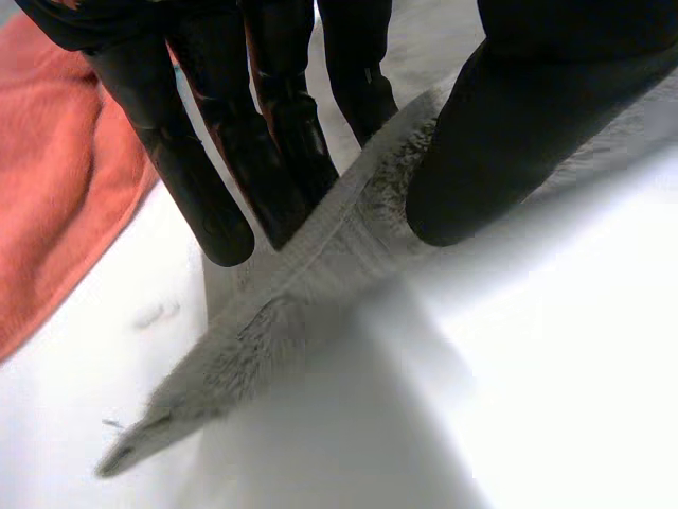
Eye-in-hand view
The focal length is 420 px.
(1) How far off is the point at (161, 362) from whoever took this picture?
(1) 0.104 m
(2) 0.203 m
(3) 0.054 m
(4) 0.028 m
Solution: (2)
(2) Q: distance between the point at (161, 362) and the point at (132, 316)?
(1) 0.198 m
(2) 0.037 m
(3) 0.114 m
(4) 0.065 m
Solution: (2)
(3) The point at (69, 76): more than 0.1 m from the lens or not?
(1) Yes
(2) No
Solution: (1)
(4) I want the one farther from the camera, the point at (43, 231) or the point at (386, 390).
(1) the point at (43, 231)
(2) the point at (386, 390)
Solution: (1)
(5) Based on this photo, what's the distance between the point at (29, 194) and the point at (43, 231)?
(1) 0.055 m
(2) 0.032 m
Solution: (2)
